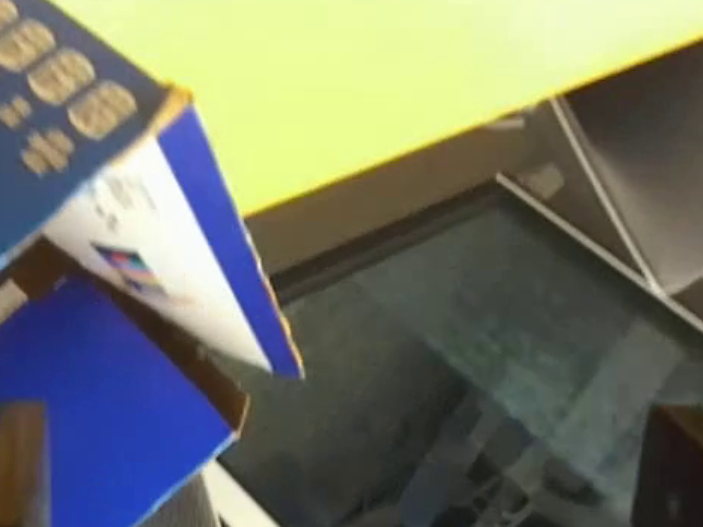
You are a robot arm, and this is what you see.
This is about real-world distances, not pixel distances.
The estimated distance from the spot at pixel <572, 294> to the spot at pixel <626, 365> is 12.9 in.
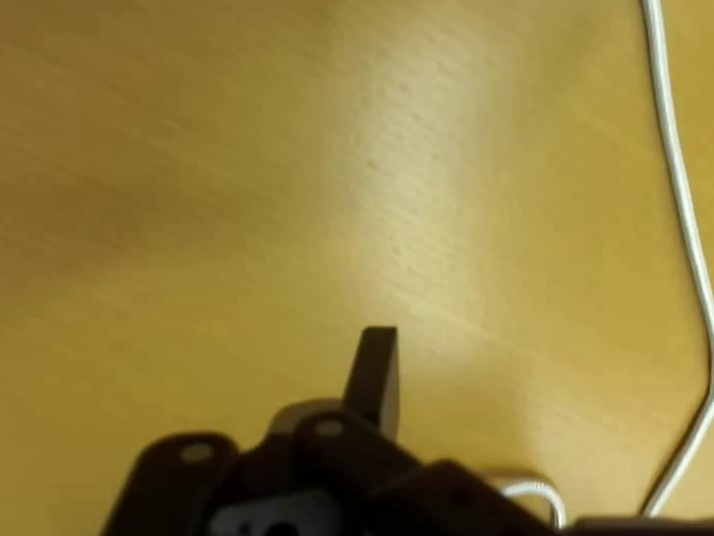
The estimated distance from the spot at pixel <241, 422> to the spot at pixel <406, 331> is 3.6 in.
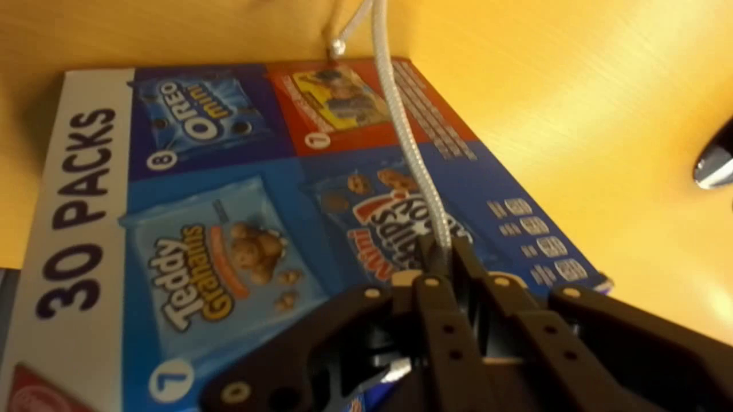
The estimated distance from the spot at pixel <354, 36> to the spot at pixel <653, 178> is 19.2 in.
